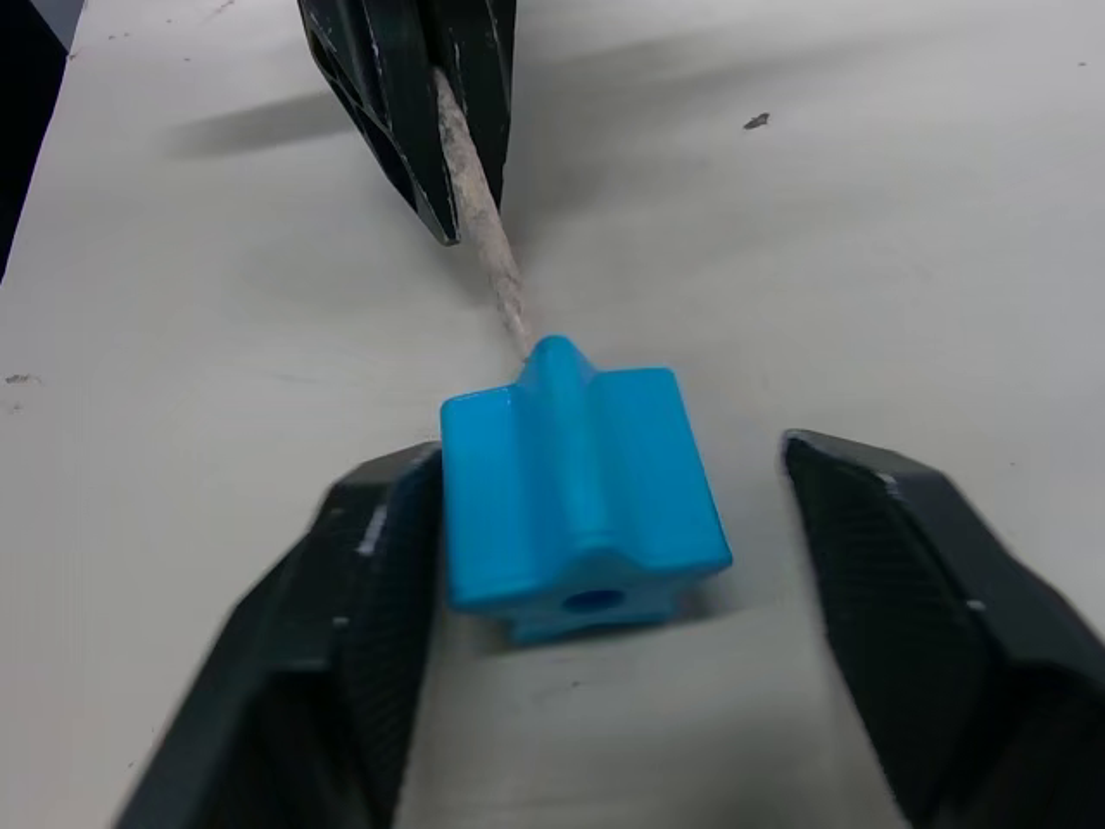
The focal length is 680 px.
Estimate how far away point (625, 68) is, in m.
0.15
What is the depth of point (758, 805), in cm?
7.7
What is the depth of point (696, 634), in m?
0.09
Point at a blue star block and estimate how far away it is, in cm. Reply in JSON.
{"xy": [580, 517], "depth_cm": 7.1}
